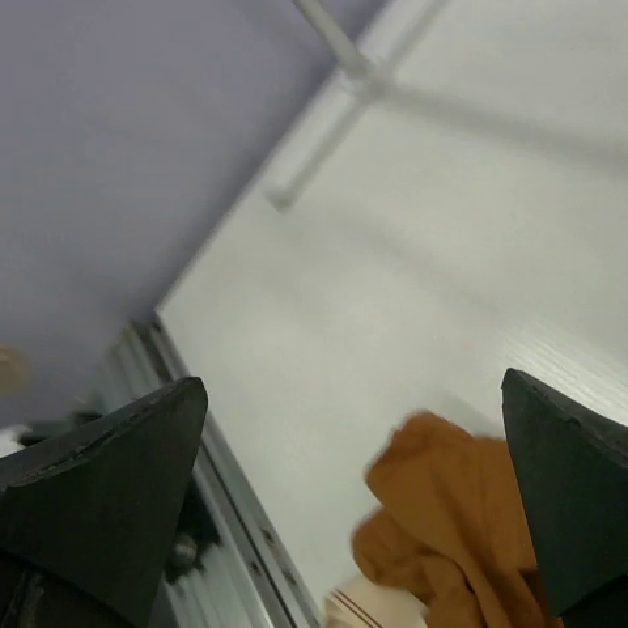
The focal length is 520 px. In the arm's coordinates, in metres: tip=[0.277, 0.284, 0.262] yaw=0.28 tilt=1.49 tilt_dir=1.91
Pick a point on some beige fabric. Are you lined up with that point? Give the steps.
Beige fabric: pixel (360, 602)
Spot straight below the gripper: (582, 526)
Error right in the image ≈ -0.153 m
Error up in the image ≈ -0.033 m
Image right, in the arm's axes = (cos(yaw), sin(yaw)) = (cos(0.28), sin(0.28)) = (0.961, 0.276)
Image up, in the arm's axes = (-sin(yaw), cos(yaw)) = (-0.276, 0.961)
Move = error right * image right + error up * image up = -0.153 * (0.961, 0.276) + (-0.033) * (-0.276, 0.961) = (-0.138, -0.074) m
New position = tip + move = (0.277, 0.284) + (-0.138, -0.074) = (0.139, 0.210) m
Distance to move = sqrt((-0.138)^2 + (-0.074)^2) = 0.157 m
Lined up (within 0.02 m)? 0.157 >= 0.02, so no
